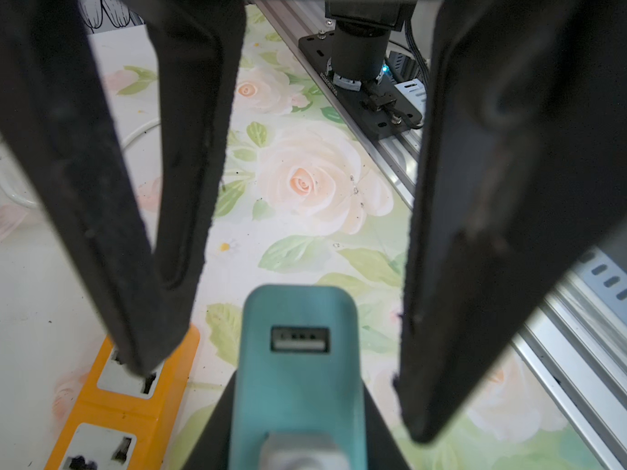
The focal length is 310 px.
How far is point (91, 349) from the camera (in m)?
0.220
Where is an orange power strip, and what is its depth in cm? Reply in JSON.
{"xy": [110, 415], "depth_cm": 17.1}
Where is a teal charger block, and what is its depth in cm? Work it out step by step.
Position in the image: (322, 398)
Edges: (234, 389), (363, 389)
Size in pixels = 363 − 234 = 129 px
Actual size ≈ 2.7 cm
Depth = focal length × actual size / size in pixels = 310 × 2.7 / 129 = 6.5 cm
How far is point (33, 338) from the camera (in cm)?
22.3
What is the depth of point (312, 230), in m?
0.276
